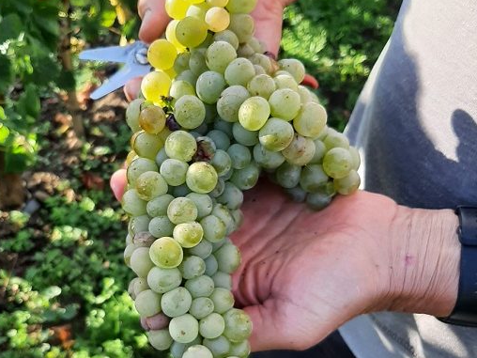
Q1. How far into the scene is the surface at (x=305, y=271), counting from the camera?
A1. 46.5 cm

Q2. I'd like to know which is nearer the camera: the green grape at pixel (x=310, y=120) or the pruning shears.
A2. the green grape

Q3. Looking at this photo, is the surface at (x=188, y=327) or the surface at (x=369, y=345) farther from where the picture was taken?
A3. the surface at (x=369, y=345)

Q4. Estimate, in the real 3D scene, the distance from the pruning shears at pixel (x=119, y=56) to the surface at (x=305, y=271).
A4. 19.7 cm

Q5. What is the Euclidean distance between the surface at (x=475, y=344) and the green grape at pixel (x=310, y=120)?
A5. 14.3 cm

Q6. In three-dimensional space, how far apart are the surface at (x=188, y=327) and the surface at (x=369, y=345)?
A6. 15.1 cm

